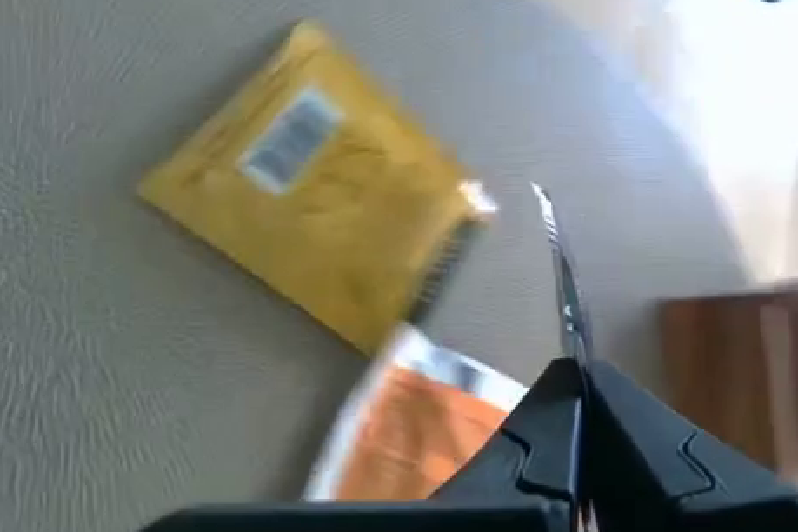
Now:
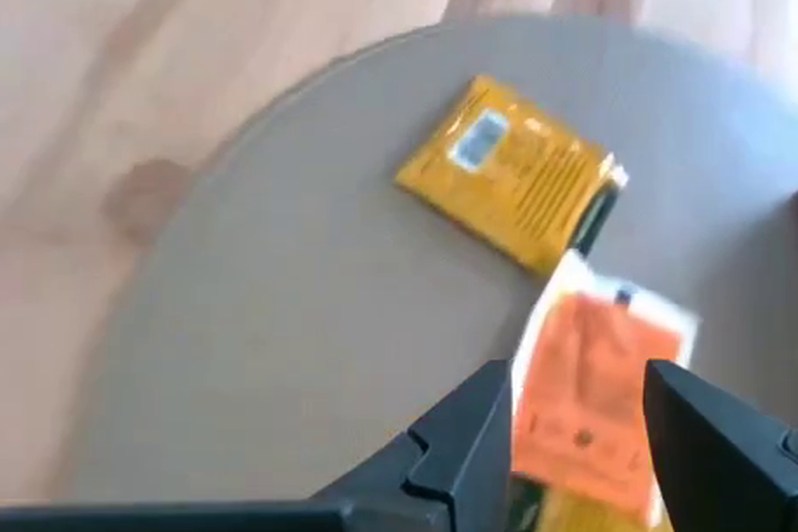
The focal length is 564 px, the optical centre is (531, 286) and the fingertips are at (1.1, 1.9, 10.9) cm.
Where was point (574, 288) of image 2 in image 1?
[405, 365]
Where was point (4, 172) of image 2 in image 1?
out of view
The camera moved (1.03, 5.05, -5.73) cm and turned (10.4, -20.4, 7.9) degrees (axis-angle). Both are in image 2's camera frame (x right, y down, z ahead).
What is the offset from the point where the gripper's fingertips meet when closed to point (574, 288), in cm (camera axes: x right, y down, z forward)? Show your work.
Match in image 1: (405, 365)
Lens distortion: small
Corrected for the turn = (405, 365) rotated by (-10.4, 20.4, -7.9) degrees = (627, 476)
Parallax in y = 476 - 288 = 188 px
Pixels from centre = 476 - 286 = 190 px
Depth = (focal length × move down - pixels from centre × move ahead) / parallax = (564 × 5.05 - 190 × (-5.73)) / 188 = (2848.2 - (-1088.7)) / 188 = 3936.9 / 188 = 20.9 cm
Right of the camera = (x - centre x) × depth / focal length = (574 - 531) × 20.9 / 564 = 1.6 cm
Down from the camera = (y - centre y) × depth / focal length = (288 - 286) × 20.9 / 564 = 0.1 cm
Offset = (right, down, depth) - fingertips = (1.6, 0.1, 20.9) - (1.1, 1.9, 10.9) = (0.5, -1.8, 10.0) cm
Is that point where the fingertips would close? no
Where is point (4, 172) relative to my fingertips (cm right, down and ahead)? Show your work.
Match in image 1: out of view, so can't triangulate
Depth ≈ 16.6 cm
Right of the camera ≈ -15.8 cm
Down from the camera ≈ -3.4 cm
Offset = (right, down, depth) - fingertips = (-15.8, -3.4, 16.6) - (1.1, 1.9, 10.9) = (-16.9, -5.3, 5.7) cm
Is that point where the fingertips would close? no
